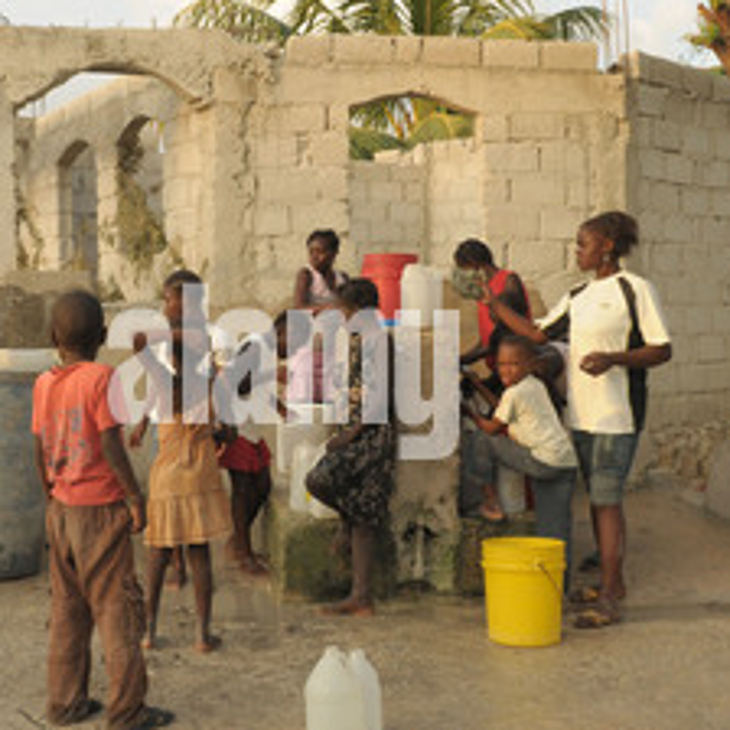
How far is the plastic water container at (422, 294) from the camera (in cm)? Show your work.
Edge pixels: (423, 264), (423, 326)
Real span ≈ 31.0 cm
Span in pixels = 326 - 264 = 62 px
Focal length ≈ 1180 px
Depth = focal length * real span / span in pixels = 1180 * 31.0 / 62 = 590.0 cm
